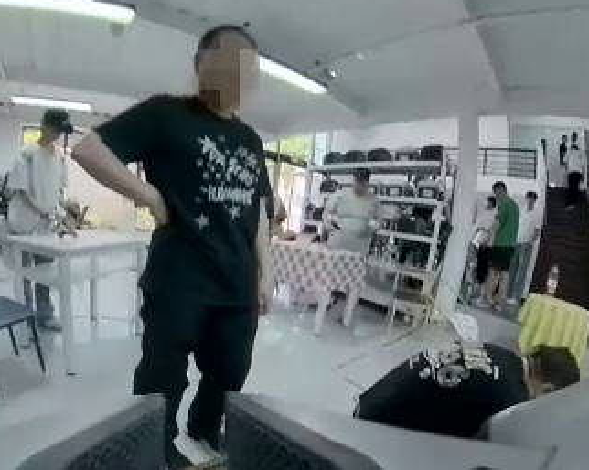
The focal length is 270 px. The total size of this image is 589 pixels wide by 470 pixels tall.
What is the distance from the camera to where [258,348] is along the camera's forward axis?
6.598ft

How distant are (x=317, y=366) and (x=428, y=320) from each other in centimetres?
204.9

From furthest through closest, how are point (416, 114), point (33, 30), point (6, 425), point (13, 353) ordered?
1. point (416, 114)
2. point (33, 30)
3. point (13, 353)
4. point (6, 425)

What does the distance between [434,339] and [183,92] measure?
459.8 centimetres

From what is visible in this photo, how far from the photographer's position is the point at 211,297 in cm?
73.2

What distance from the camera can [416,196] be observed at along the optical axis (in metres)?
3.460

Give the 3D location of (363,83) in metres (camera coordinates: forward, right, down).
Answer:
(3.523, 0.961, -1.927)

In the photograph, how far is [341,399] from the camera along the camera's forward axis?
156.7 centimetres

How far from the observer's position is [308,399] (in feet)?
4.923

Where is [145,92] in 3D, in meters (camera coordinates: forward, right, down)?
(3.636, -2.142, -2.315)

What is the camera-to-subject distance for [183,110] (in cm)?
66.6

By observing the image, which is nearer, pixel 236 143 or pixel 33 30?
pixel 236 143

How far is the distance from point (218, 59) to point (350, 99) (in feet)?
12.119

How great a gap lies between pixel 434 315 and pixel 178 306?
3450 mm

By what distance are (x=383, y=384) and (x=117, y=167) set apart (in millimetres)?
1101

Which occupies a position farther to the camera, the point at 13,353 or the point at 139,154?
the point at 13,353

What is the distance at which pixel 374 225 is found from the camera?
9.645ft

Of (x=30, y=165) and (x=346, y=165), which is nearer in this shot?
(x=30, y=165)

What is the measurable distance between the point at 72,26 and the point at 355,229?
3567 millimetres

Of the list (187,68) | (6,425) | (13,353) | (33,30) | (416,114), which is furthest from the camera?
(416,114)

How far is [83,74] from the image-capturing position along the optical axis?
2.773 meters

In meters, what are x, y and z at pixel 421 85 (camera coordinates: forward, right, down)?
(3.344, 1.648, -1.818)

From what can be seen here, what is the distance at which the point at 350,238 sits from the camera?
2.934 metres
